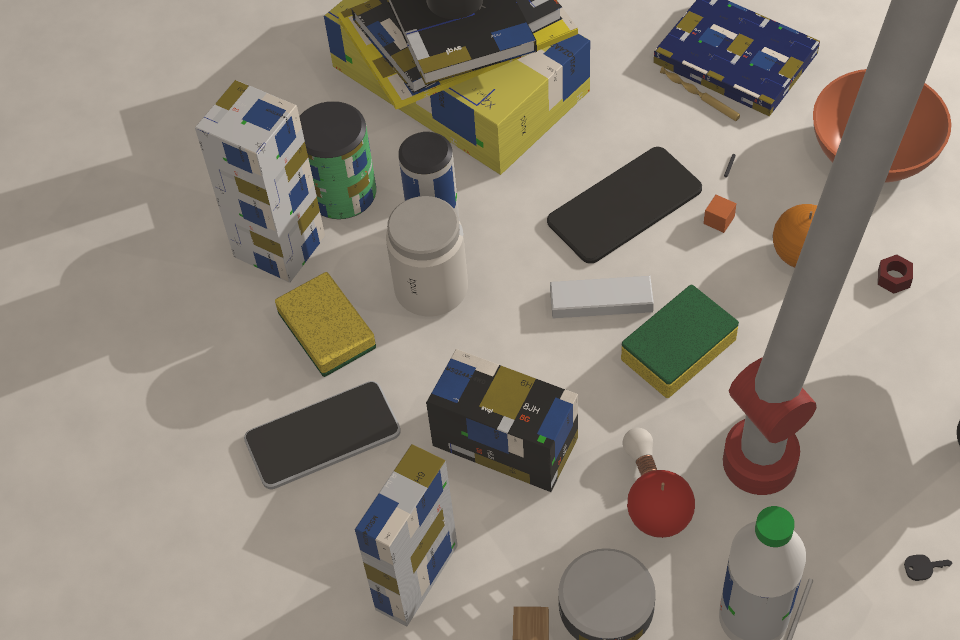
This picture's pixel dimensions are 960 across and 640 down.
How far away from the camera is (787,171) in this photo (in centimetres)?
169.6

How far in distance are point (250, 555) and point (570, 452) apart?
1.029 ft

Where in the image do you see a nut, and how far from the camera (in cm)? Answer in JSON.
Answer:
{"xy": [897, 266], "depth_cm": 161.2}

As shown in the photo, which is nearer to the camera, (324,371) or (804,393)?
(804,393)

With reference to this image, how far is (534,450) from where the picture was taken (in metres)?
1.445

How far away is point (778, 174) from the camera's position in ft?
5.557

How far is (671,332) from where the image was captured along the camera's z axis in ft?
5.096

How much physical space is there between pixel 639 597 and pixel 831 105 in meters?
0.606

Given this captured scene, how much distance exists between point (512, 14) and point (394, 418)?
44.5 centimetres

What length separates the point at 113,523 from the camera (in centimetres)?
150.5

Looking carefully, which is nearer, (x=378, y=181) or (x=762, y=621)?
(x=762, y=621)

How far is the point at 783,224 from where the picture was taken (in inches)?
62.75

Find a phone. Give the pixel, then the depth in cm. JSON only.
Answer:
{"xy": [624, 204], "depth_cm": 167.2}

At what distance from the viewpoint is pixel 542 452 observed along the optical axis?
1441 millimetres

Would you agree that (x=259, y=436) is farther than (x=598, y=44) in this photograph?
No

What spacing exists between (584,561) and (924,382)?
15.33 inches

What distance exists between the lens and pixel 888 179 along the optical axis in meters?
1.636

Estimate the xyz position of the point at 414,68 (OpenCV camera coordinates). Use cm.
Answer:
(-6.8, -25.9, 165.5)

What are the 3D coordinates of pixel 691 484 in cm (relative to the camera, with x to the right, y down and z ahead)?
(19.7, 15.4, 149.8)
